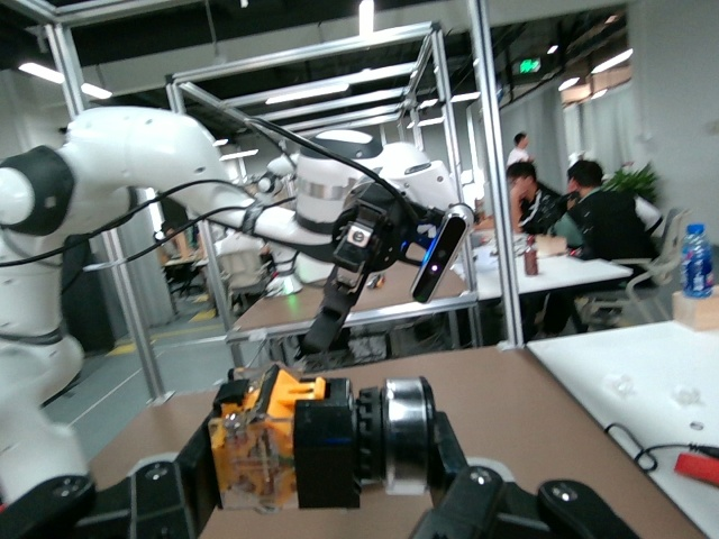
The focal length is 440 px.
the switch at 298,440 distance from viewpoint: 12 centimetres
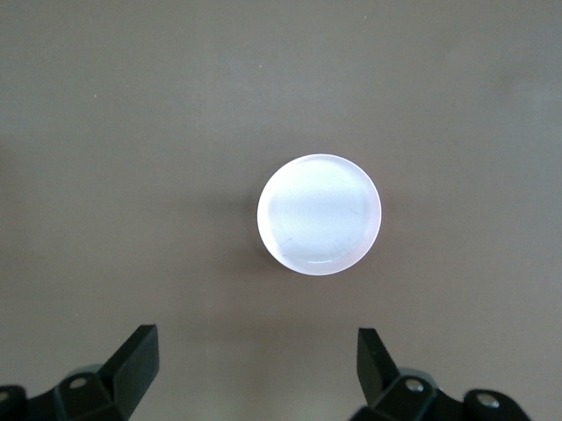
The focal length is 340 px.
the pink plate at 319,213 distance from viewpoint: 52 centimetres
